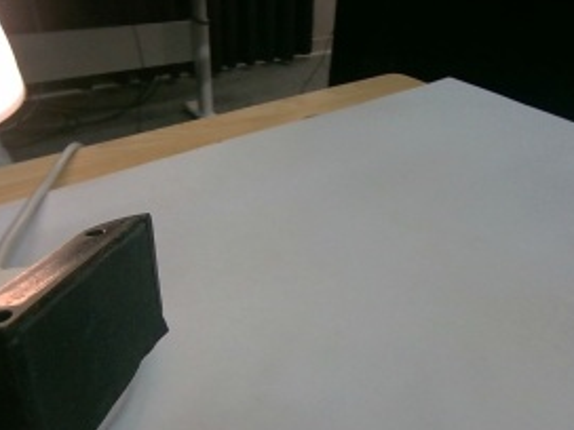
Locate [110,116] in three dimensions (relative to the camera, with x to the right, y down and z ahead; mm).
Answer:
(-669, -377, 1844)

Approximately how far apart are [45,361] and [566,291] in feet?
1.073

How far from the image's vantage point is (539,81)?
0.871 metres

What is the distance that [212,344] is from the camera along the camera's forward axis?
25.9 centimetres

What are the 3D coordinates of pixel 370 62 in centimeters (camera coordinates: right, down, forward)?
(24.6, -44.9, 132.5)

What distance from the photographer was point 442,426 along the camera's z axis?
0.219 m

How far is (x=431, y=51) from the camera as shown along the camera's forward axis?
3.613 feet

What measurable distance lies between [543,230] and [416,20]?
3.035 feet

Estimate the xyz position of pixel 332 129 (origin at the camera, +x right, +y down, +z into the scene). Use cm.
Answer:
(5.0, -9.2, 49.1)

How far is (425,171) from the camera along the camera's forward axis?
1.402 feet

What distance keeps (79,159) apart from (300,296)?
28.0 cm

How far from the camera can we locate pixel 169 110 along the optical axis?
1925mm

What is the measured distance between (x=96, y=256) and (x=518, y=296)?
0.951 feet

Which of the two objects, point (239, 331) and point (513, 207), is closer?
point (239, 331)

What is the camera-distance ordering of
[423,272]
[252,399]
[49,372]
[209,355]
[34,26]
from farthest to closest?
[34,26] → [423,272] → [209,355] → [252,399] → [49,372]

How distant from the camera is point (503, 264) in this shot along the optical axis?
1.051ft

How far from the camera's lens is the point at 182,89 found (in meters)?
2.075

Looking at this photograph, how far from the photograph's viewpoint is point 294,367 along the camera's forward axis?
9.70 inches

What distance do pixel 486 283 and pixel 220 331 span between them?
18.0 cm

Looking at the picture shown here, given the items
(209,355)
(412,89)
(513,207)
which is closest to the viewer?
(209,355)

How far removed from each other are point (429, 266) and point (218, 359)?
0.158 meters

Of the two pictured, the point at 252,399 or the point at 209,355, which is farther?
the point at 209,355

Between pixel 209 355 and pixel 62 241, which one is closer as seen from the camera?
pixel 209 355
